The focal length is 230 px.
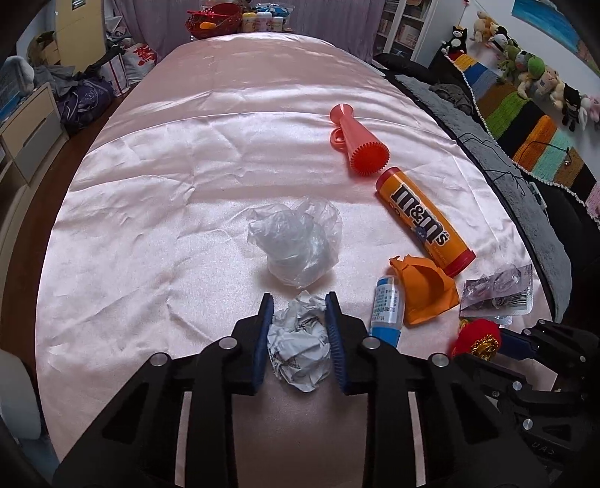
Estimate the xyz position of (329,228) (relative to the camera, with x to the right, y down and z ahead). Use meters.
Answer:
(0.017, -0.008, 0.139)

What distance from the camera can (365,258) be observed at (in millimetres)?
155

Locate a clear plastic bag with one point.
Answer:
(296, 242)

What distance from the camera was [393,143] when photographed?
236mm

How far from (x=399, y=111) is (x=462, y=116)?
44.20 inches

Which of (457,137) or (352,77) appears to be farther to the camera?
(457,137)

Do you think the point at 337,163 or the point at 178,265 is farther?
the point at 337,163

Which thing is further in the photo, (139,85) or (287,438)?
(139,85)

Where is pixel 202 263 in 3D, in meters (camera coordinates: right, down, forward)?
(-0.062, 0.013, 0.136)

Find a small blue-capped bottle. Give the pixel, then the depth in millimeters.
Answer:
(386,313), 119 millimeters

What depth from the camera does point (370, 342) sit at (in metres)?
0.08

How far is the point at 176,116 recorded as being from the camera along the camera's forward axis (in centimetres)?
21.5

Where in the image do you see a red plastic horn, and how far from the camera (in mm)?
[356, 140], 183 mm

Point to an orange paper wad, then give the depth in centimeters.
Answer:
(423, 289), 11.9 centimeters

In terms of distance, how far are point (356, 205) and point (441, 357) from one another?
0.14 m

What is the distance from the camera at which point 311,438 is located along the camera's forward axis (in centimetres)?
9.2

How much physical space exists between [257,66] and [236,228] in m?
0.36

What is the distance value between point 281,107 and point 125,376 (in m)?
0.30

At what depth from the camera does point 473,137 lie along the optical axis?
798mm

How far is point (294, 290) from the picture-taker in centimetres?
13.6

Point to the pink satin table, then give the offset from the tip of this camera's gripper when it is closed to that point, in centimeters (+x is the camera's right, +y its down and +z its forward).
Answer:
(168, 187), offset (-10.7, -7.9, 3.2)

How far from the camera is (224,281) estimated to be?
5.21 inches

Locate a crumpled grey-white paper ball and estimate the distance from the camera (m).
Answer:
[299,347], 0.096 m
